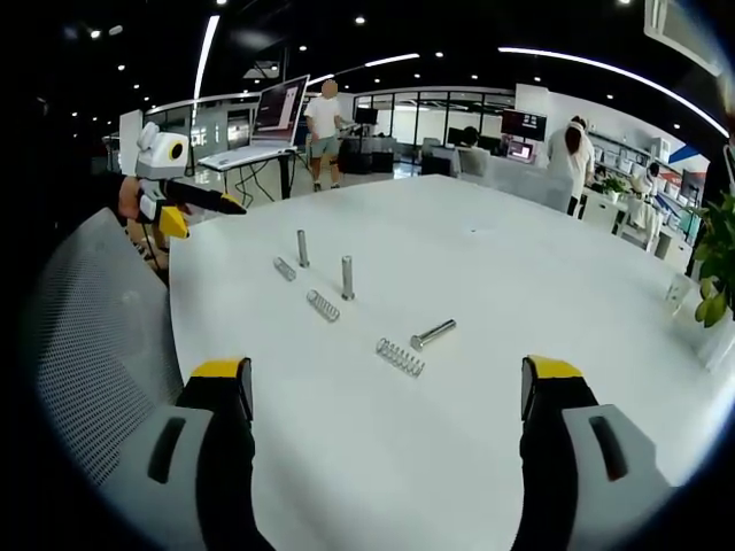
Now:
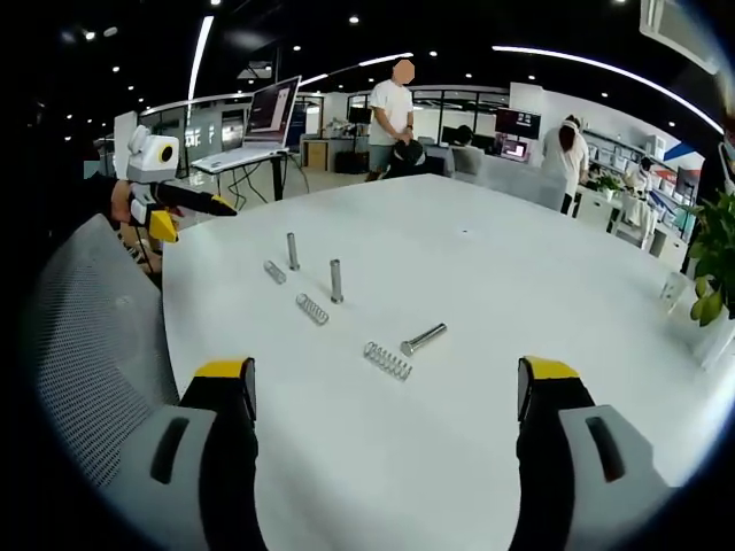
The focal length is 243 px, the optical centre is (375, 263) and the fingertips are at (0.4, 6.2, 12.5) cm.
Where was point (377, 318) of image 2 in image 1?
[386, 315]
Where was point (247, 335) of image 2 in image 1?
[254, 333]
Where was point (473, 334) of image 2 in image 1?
[479, 331]
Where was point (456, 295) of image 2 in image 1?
[463, 293]
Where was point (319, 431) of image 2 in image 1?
[329, 427]
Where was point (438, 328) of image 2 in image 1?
[447, 324]
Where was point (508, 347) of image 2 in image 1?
[512, 346]
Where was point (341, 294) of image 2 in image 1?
[352, 291]
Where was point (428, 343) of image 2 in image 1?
[437, 338]
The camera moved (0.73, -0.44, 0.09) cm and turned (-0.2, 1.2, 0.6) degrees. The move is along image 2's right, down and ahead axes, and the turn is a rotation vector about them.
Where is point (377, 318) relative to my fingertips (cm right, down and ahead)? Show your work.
In image 1: (386, 315)
Lens distortion: small
With the camera's turn undone = (386, 315) rotated by (0.2, -1.2, -0.6) degrees = (381, 314)
Disparity in x = 381 - 377 = 4 px, too small to triangulate
Estimated depth: about 30.0 cm
Right of the camera: about 0.2 cm
Down from the camera: about 7.0 cm
Offset = (right, down, depth) - fingertips = (0.2, 7.0, 30.0) - (0.4, 6.2, 12.5) = (-0.2, 0.8, 17.5) cm
Is that point where the fingertips would close? no
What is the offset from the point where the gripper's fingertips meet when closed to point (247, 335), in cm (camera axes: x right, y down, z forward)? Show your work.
In image 1: (254, 333)
Lens distortion: too large to triangulate
Estimated depth: about 25.2 cm
Right of the camera: about -15.3 cm
Down from the camera: about 8.7 cm
Offset = (right, down, depth) - fingertips = (-15.3, 8.7, 25.2) - (0.4, 6.2, 12.5) = (-15.7, 2.5, 12.7) cm
Is that point where the fingertips would close? no
